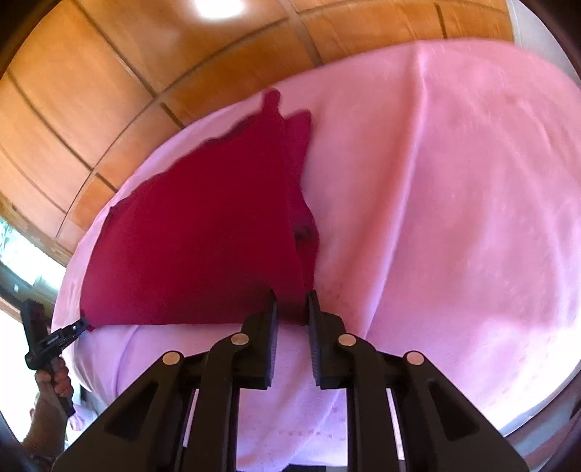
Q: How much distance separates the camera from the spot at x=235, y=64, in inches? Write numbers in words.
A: fourteen inches
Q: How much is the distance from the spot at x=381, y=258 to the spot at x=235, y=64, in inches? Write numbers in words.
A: twenty inches
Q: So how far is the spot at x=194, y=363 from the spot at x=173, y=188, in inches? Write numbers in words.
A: seven inches
